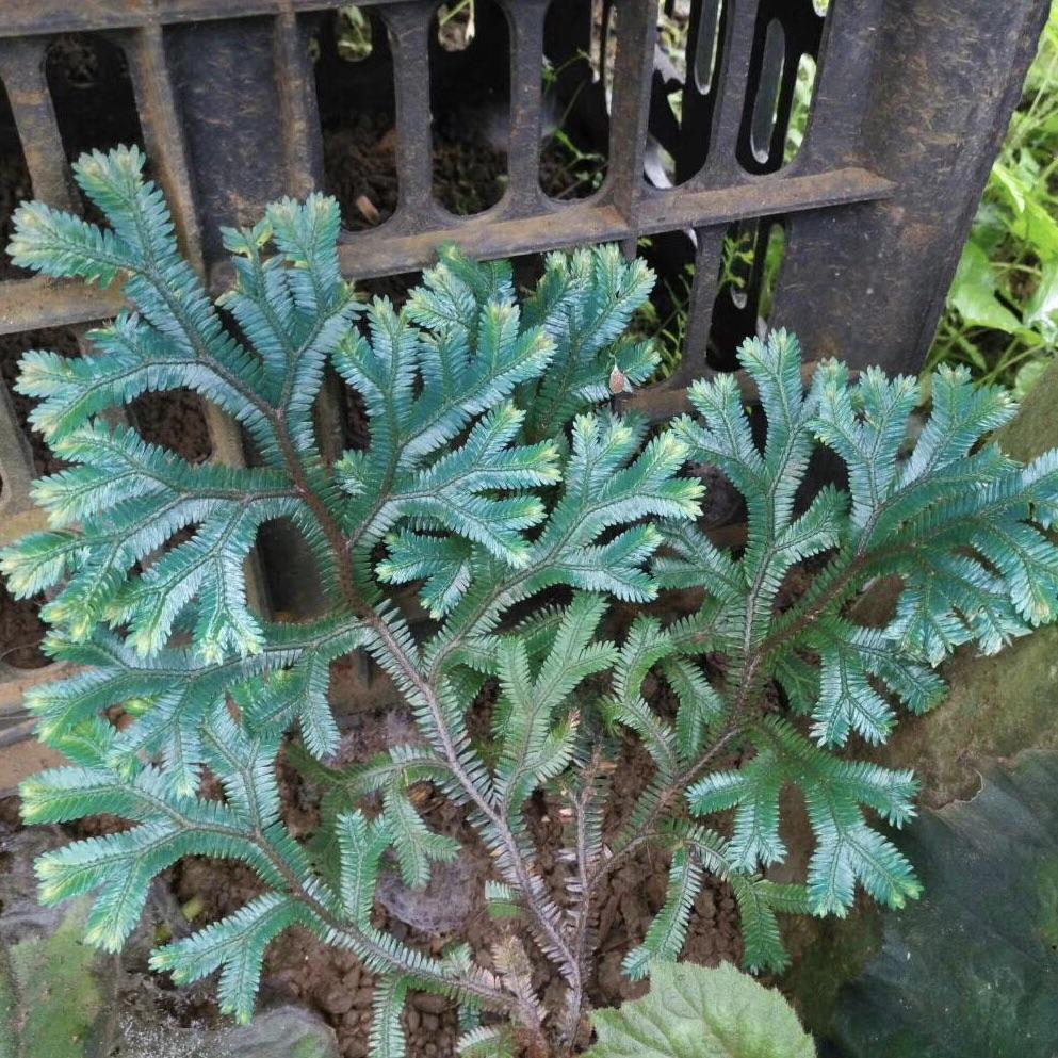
the rusty metal bar at (604, 222) camera range: 53 cm
